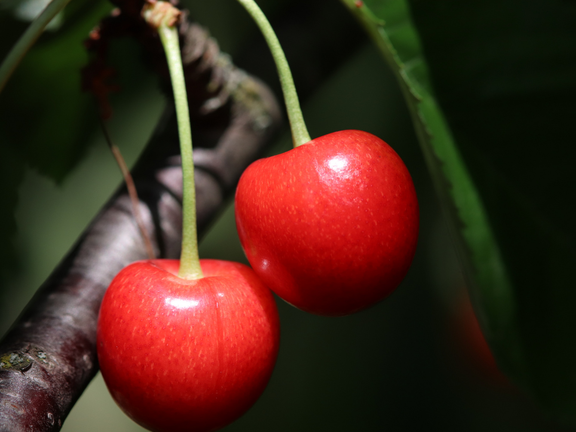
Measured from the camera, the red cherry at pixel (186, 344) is 68mm away.
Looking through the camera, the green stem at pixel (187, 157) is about 75mm away.
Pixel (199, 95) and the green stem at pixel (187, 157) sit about 33mm from each other.
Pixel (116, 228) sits 95mm from the camera.
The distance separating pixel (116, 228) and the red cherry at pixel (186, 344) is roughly 32mm.
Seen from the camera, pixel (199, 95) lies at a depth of 105mm.
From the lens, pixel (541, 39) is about 69mm away.
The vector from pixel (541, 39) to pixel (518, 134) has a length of 11mm.
